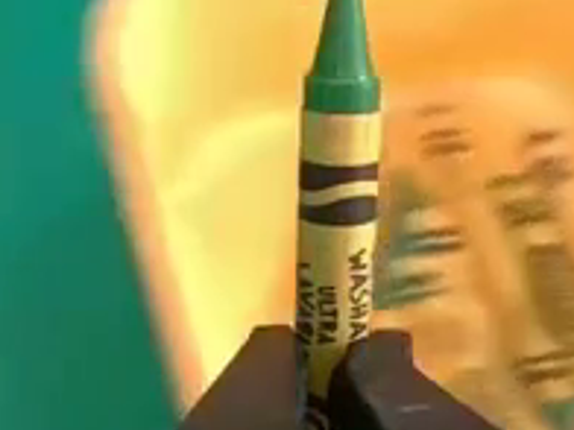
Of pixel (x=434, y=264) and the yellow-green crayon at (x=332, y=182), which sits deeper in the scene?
pixel (x=434, y=264)
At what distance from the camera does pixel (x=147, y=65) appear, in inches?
7 in
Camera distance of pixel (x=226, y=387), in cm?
9 cm
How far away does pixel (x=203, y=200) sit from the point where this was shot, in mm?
236 mm
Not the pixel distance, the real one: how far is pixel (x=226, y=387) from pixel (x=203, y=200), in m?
0.15 m
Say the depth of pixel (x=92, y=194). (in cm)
23 cm
